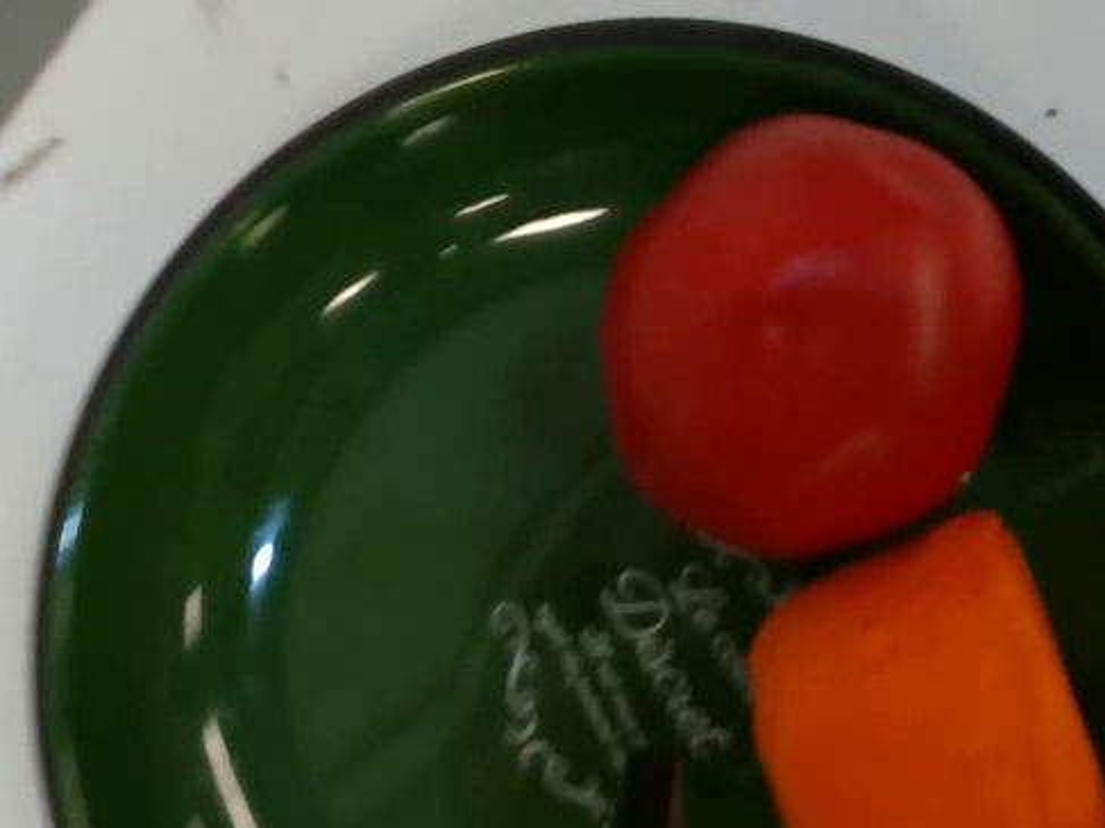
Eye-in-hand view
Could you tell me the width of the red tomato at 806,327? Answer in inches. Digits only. 2.5
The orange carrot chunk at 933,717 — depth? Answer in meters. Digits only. 0.209
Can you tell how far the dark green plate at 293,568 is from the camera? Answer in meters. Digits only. 0.280
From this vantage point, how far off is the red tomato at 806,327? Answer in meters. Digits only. 0.199
